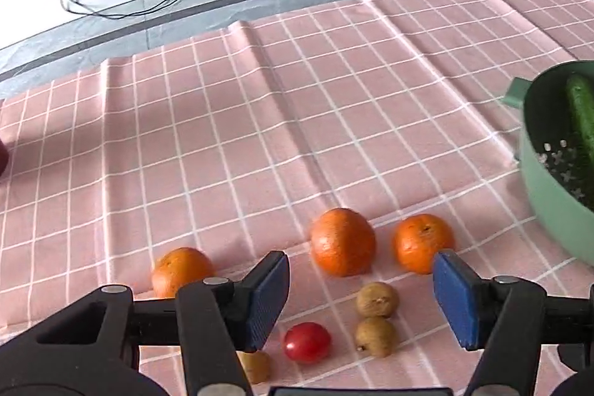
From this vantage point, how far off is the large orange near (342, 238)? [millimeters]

It's about 301 mm away.

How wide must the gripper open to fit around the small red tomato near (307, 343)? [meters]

Close to 0.030 m.

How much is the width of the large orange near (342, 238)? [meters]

The large orange near (342, 238): about 0.044 m.

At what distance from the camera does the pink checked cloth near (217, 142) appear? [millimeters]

Its depth is about 418 mm.

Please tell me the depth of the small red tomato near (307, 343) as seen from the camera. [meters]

It's 0.266 m away.

